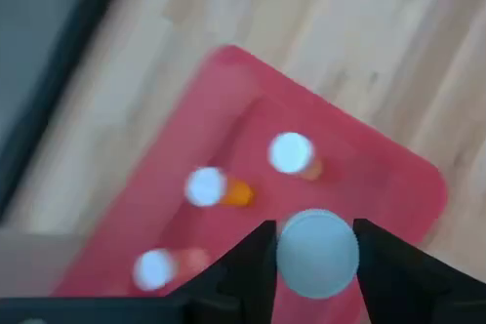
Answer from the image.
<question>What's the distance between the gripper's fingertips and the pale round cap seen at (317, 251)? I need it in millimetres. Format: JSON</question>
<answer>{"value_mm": 16}</answer>
